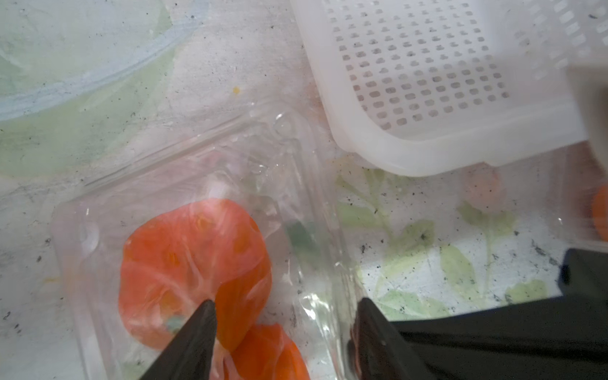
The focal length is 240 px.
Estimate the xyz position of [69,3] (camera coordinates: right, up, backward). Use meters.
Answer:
(-0.203, 0.151, -0.191)

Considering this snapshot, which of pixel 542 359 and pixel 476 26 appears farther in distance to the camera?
pixel 476 26

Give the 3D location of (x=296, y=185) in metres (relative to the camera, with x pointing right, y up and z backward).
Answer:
(-0.007, 0.004, -0.197)

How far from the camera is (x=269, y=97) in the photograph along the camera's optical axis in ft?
0.671

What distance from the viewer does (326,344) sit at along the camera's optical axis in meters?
0.183

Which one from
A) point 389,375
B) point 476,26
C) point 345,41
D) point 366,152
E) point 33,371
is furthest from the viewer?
point 476,26

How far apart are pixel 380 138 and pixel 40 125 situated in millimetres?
246

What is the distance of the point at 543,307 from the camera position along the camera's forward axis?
0.087m

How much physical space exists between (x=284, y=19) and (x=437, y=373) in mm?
250

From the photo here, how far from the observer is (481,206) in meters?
0.218

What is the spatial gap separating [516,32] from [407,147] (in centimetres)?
24.8

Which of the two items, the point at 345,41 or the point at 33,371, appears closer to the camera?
the point at 33,371

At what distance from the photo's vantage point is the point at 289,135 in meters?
0.202

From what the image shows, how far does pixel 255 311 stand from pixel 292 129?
0.130 meters

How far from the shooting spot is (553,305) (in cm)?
8.6

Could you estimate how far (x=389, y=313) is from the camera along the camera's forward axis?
0.193 metres

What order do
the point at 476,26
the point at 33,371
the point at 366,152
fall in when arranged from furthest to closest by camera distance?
the point at 476,26 > the point at 33,371 > the point at 366,152

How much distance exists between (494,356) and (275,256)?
0.435 feet

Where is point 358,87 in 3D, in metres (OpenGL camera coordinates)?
(0.048, 0.086, -0.216)

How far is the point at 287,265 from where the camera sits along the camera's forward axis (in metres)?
0.187

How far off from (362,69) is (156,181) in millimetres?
193

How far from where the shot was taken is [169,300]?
4.51 inches
